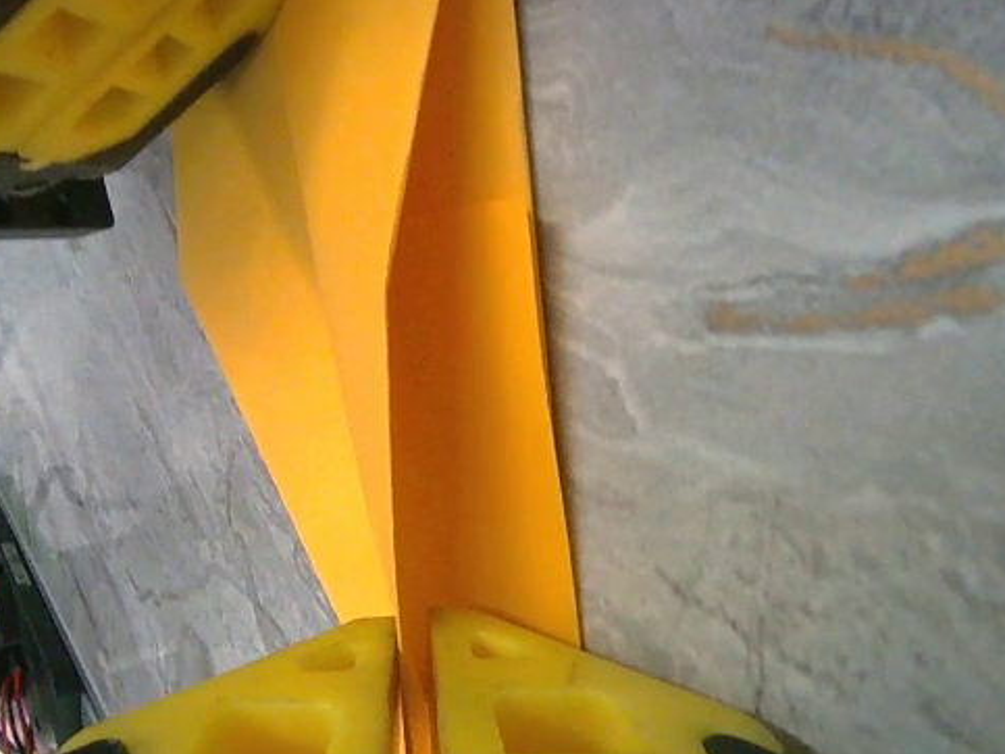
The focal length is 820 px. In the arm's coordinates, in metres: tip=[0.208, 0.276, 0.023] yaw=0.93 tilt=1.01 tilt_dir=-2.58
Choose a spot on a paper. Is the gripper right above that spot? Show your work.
Paper: pixel (448, 303)
Going straight down, the gripper lands at: (417, 652)
Error right in the picture ≈ 0.000 m
Error up in the picture ≈ 0.040 m
Picture right, in the arm's axes = (cos(yaw), sin(yaw)) = (cos(0.93), sin(0.93)) = (0.598, 0.802)
Picture up, in the arm's axes = (-sin(yaw), cos(yaw)) = (-0.802, 0.598)
Move = error right × picture right + error up × picture up = 0.000 × (0.598, 0.802) + 0.040 × (-0.802, 0.598) = (-0.032, 0.024) m
New position = tip + move = (0.208, 0.276) + (-0.032, 0.024) = (0.176, 0.300) m
Length of the move = √((-0.032)² + 0.024²) = 0.040 m
Lined up (within 0.02 m)? 0.040 ≥ 0.02, so no
